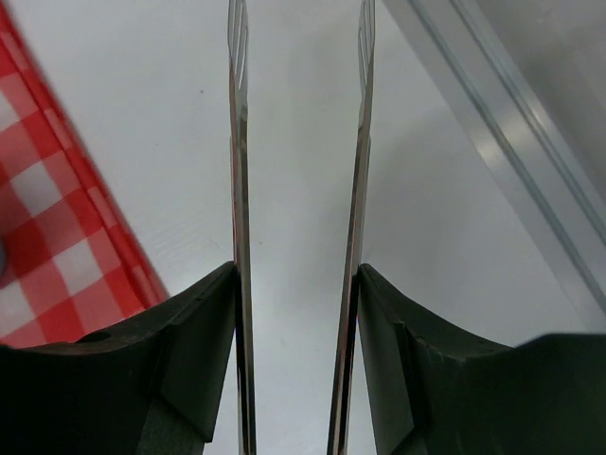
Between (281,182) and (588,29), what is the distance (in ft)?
0.802

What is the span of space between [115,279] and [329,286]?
14.7 cm

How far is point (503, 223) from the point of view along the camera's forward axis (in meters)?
0.271

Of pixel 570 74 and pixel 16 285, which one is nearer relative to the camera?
pixel 16 285

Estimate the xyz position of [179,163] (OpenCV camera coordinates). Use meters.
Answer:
(-0.096, -0.045, 0.270)

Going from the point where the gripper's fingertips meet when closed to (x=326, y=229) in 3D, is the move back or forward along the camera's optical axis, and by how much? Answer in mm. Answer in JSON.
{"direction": "forward", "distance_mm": 120}

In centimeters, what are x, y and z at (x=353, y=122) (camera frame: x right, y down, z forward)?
(3.1, -7.5, 27.4)

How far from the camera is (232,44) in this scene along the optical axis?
276 millimetres

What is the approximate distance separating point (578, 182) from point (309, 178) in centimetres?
20.9

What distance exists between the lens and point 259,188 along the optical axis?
0.886ft

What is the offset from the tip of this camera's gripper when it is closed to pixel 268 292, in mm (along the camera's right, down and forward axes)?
(-25, 29, 117)

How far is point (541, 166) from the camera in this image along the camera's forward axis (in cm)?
28.5

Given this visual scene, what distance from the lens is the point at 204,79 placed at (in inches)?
10.81

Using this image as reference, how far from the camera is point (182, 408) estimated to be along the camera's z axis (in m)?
0.087

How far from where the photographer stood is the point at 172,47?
0.276m

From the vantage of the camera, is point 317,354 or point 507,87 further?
point 507,87

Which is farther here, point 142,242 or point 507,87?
point 507,87

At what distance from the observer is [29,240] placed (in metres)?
0.259

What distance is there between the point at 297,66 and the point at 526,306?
0.243m

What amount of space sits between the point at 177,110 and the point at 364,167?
0.144 metres

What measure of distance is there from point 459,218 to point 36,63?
0.333m

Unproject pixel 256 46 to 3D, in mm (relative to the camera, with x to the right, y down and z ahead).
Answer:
(-41, -133, 277)

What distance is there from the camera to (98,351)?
0.062 meters

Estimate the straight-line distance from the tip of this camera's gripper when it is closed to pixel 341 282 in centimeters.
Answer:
12.3

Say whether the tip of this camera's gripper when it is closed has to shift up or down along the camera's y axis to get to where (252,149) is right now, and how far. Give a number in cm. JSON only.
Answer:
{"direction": "up", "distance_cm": 7.4}
